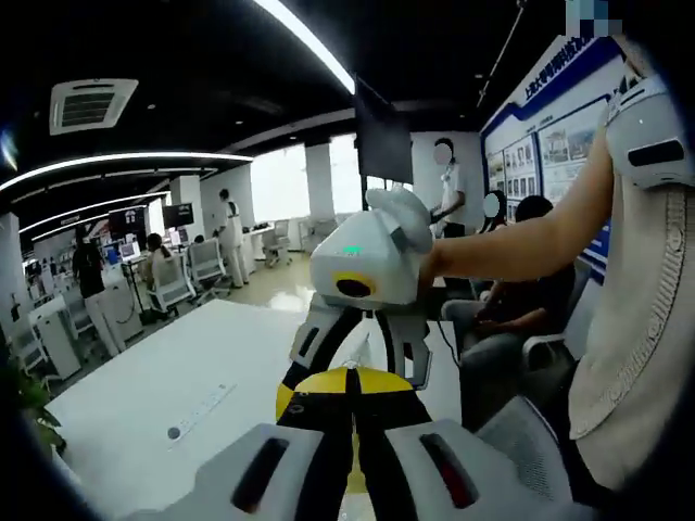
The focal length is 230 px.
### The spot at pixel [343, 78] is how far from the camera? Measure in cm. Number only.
187.6

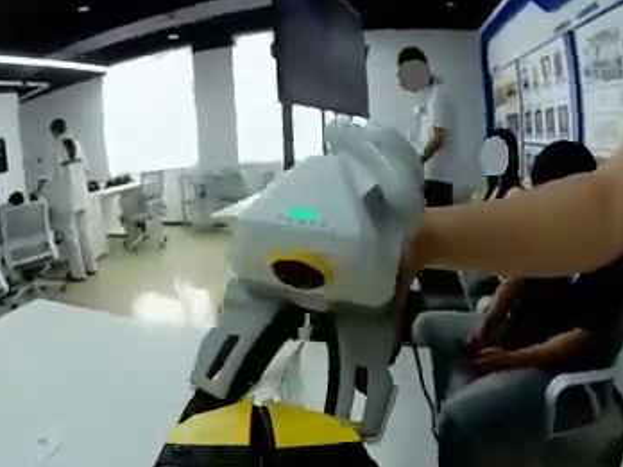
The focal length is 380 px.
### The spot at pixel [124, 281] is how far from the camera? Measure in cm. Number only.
323.9

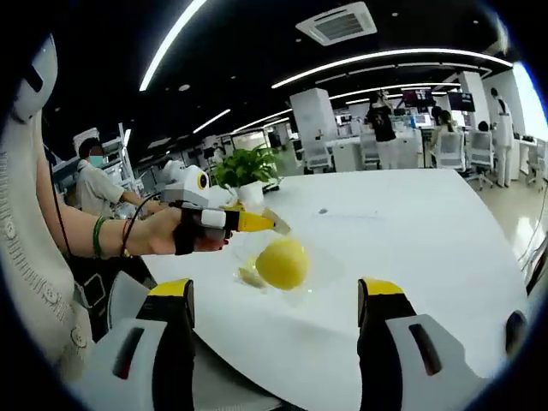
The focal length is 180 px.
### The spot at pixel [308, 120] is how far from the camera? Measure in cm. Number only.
497.9

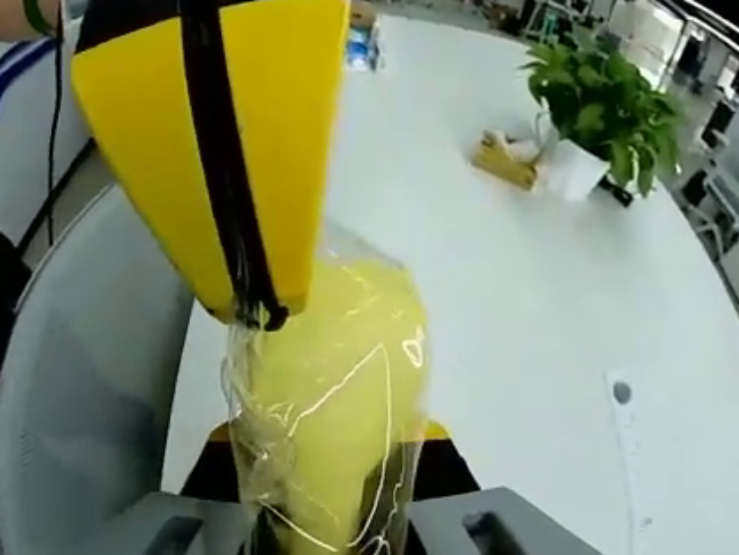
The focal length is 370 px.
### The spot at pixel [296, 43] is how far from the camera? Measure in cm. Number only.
5.1

